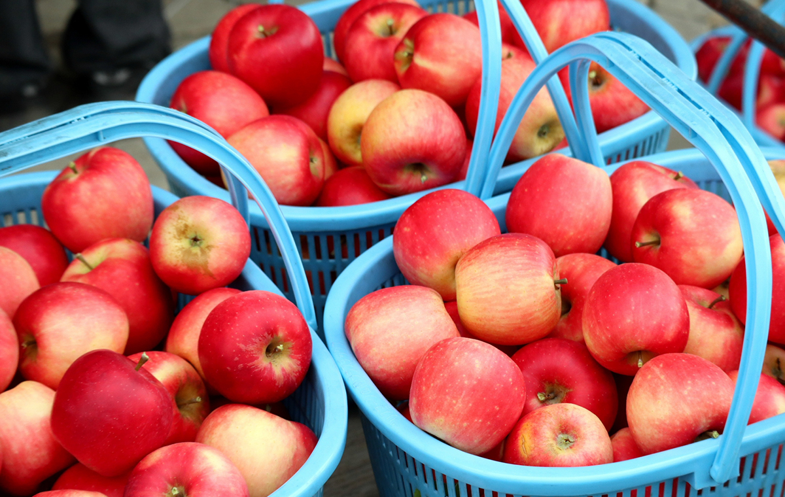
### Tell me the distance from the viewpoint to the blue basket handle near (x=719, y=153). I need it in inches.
23.8 in

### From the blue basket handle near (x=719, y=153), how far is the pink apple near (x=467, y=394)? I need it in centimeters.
22.1 cm

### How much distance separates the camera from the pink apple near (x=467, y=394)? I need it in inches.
27.2 in

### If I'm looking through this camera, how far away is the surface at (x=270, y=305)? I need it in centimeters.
72.9 cm

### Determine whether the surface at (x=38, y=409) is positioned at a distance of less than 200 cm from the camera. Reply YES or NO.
YES

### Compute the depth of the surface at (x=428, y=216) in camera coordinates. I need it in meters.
0.808 m

